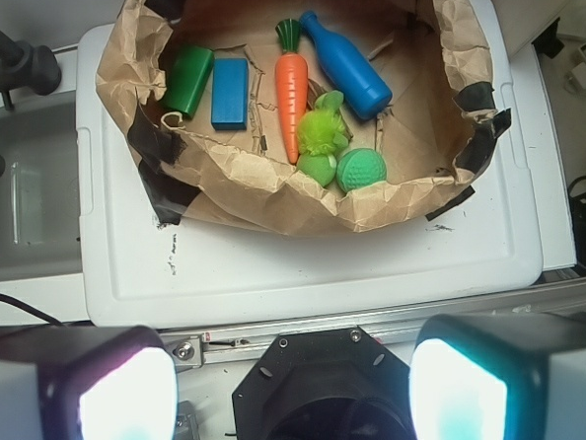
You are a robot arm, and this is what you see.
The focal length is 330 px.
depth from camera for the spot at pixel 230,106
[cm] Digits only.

28.5

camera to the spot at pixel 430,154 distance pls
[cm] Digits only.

29.1

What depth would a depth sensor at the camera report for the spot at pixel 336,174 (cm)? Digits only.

27.1

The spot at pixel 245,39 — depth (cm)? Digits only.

30.4

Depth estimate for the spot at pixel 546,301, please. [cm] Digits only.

29.1

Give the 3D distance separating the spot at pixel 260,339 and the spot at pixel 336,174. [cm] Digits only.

15.8

